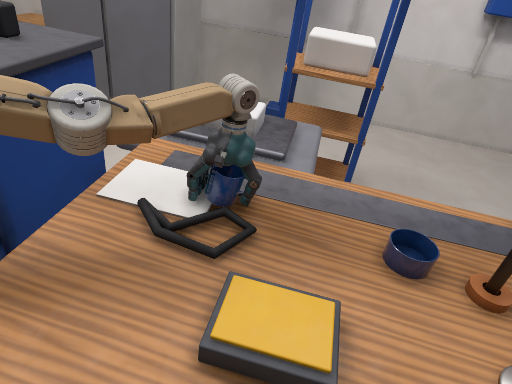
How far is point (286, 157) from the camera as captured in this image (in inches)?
65.80

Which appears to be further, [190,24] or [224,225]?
[190,24]

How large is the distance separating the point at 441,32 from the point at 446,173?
1.33 meters

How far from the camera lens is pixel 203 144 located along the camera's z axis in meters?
1.67

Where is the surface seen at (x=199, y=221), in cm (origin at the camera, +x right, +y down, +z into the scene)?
(-13.3, 7.0, 85.1)

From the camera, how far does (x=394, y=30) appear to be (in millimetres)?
1821

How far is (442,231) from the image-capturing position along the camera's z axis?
97.4 cm

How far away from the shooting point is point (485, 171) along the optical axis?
129.86 inches

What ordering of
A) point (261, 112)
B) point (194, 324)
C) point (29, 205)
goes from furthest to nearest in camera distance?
point (261, 112), point (29, 205), point (194, 324)

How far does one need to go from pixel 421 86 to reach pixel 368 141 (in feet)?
2.60

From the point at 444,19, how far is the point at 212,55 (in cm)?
227.8

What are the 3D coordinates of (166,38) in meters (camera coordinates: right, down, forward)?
(-0.722, -1.238, 2.903)

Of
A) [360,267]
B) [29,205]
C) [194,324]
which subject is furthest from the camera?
[29,205]

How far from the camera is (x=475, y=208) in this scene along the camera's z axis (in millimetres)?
2730

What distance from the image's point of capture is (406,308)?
0.74 meters

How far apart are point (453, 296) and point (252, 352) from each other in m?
0.49

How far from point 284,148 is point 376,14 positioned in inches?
97.24

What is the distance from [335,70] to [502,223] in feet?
4.29

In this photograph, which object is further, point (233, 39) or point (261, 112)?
point (233, 39)

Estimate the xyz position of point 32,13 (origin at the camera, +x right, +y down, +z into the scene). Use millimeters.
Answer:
(-2542, -2030, 4096)

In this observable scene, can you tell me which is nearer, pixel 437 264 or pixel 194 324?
pixel 194 324

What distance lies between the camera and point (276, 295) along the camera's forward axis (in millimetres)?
652

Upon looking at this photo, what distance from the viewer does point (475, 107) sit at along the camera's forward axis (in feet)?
11.76
